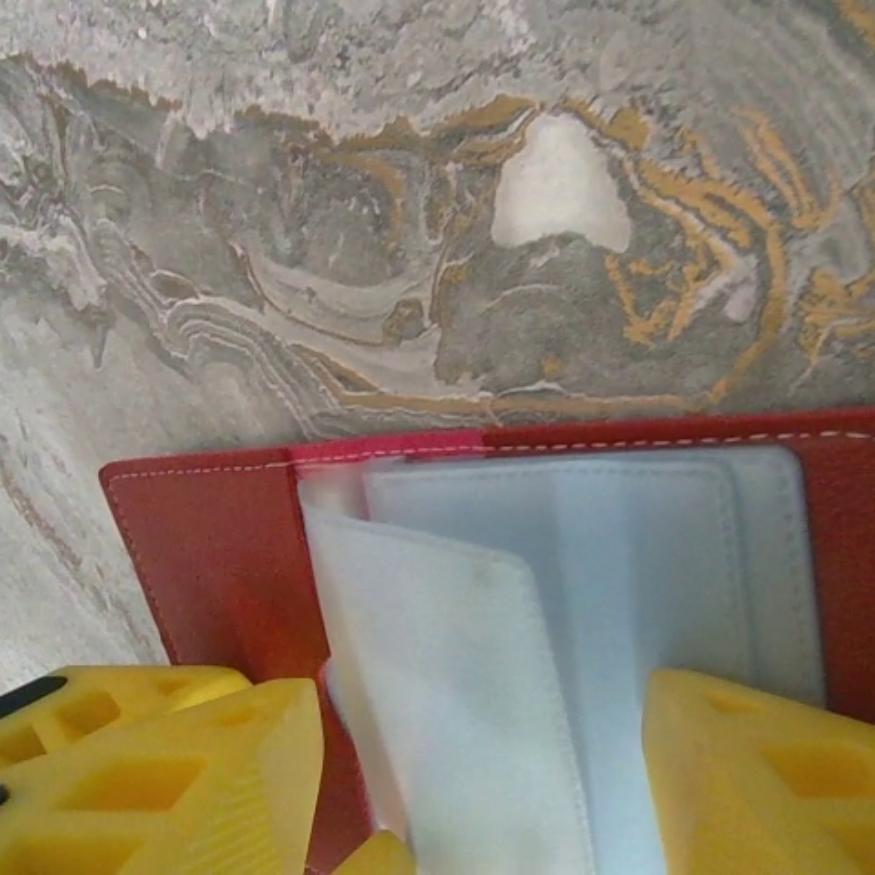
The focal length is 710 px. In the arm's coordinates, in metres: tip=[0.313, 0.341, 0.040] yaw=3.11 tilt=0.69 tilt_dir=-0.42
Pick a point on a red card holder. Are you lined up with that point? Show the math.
Red card holder: pixel (210, 520)
Where the gripper would land, going straight down: (545, 659)
Error right in the image ~ -0.077 m
Error up in the image ~ 0.010 m
Image right, in the arm's axes = (cos(yaw), sin(yaw)) = (cos(3.11), sin(3.11)) = (-1.000, 0.032)
Image up, in the arm's axes = (-sin(yaw), cos(yaw)) = (-0.032, -1.000)
Move = error right * image right + error up * image up = -0.077 * (-1.000, 0.032) + 0.010 * (-0.032, -1.000) = (0.077, -0.012) m
New position = tip + move = (0.313, 0.341) + (0.077, -0.012) = (0.390, 0.329) m
Length of the move = sqrt(0.077**2 + (-0.012)**2) = 0.078 m
Lined up (within 0.02 m)? 0.078 >= 0.02, so no
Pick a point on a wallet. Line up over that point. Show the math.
Wallet: pixel (478, 587)
Where the gripper would land, going straight down: (545, 659)
Error right in the image ~ -0.010 m
Error up in the image ~ 0.010 m
Image right, in the arm's axes = (cos(yaw), sin(yaw)) = (cos(3.11), sin(3.11)) = (-1.000, 0.032)
Image up, in the arm's axes = (-sin(yaw), cos(yaw)) = (-0.032, -1.000)
Move = error right * image right + error up * image up = -0.010 * (-1.000, 0.032) + 0.010 * (-0.032, -1.000) = (0.010, -0.010) m
New position = tip + move = (0.313, 0.341) + (0.010, -0.010) = (0.323, 0.331) m
Length of the move = sqrt(0.010**2 + (-0.010)**2) = 0.014 m
Lined up already (within 0.02 m)? 0.014 < 0.02, so yes
